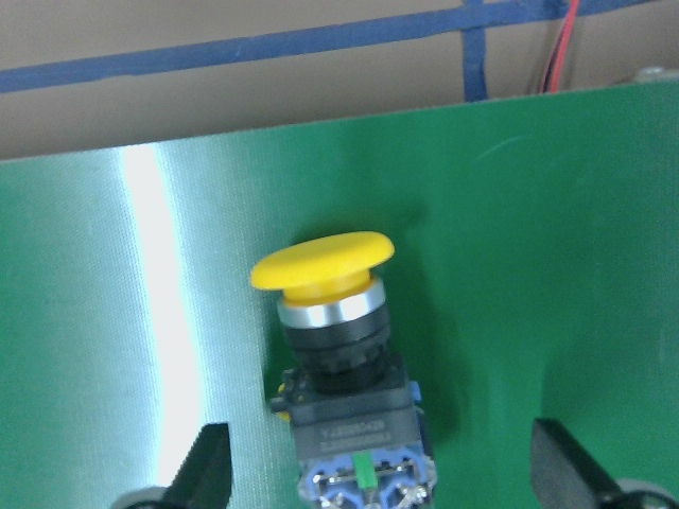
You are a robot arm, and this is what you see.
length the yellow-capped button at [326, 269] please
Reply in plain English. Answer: From one end to the other, the yellow-capped button at [326, 269] is roughly 3.9 cm.
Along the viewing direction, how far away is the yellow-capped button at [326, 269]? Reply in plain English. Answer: The camera is separated from the yellow-capped button at [326, 269] by 13.0 cm.
